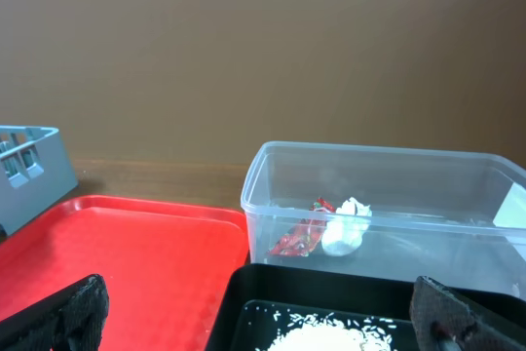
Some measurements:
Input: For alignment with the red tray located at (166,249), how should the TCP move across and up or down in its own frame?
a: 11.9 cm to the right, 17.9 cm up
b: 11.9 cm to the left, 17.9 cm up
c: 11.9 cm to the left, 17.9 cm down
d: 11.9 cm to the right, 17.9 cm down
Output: c
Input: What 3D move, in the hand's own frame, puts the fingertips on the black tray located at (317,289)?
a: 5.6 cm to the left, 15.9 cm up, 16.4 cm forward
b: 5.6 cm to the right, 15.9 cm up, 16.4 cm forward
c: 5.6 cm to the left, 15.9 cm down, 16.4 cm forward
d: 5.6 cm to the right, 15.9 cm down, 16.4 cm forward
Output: d
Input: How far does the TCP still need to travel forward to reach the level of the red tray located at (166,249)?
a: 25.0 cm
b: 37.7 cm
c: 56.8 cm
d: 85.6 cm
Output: a
